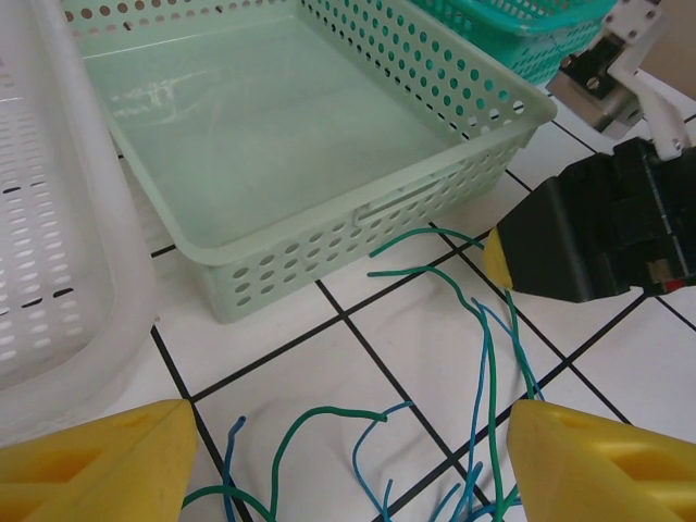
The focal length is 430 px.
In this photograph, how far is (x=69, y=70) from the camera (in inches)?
8.12

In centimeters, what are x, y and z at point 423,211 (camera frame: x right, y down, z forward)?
(5.3, -3.5, 29.1)

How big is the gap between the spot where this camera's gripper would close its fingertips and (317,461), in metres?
0.14

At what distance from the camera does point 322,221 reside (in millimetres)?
200

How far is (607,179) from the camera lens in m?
0.19

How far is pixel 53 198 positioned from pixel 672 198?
1.146ft

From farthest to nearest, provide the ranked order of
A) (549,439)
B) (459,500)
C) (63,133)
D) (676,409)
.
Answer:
(63,133) → (676,409) → (459,500) → (549,439)

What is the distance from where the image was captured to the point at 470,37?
1.055ft

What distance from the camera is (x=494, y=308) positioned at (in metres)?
0.28

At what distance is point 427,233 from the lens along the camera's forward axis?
312 millimetres

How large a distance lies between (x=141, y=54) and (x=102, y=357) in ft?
1.20

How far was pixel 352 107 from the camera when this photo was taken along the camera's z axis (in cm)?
38.8

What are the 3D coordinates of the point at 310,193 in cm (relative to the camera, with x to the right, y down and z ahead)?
(-2.6, -5.2, 32.1)

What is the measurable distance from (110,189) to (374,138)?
0.797 feet

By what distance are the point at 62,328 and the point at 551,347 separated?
28.8 centimetres

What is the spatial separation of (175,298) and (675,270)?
0.824 ft

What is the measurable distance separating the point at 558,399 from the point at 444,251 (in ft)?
0.38

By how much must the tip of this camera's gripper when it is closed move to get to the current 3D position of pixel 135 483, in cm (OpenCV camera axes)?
(-3.6, 0.2, -2.3)

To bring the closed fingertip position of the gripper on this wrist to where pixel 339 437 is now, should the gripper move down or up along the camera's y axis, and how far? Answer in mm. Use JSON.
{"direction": "down", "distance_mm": 56}

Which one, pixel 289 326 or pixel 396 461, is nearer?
pixel 396 461

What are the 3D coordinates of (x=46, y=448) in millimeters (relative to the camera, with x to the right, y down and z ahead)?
(-50, 31, 71)

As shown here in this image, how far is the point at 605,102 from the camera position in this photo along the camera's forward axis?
205mm

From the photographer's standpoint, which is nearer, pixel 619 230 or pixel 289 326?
pixel 619 230

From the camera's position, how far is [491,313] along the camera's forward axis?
278 millimetres

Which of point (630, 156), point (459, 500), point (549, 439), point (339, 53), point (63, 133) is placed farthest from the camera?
point (339, 53)

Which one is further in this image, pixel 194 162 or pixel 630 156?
pixel 194 162

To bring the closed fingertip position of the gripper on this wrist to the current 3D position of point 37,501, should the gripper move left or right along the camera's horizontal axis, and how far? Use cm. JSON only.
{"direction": "left", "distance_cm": 4.4}
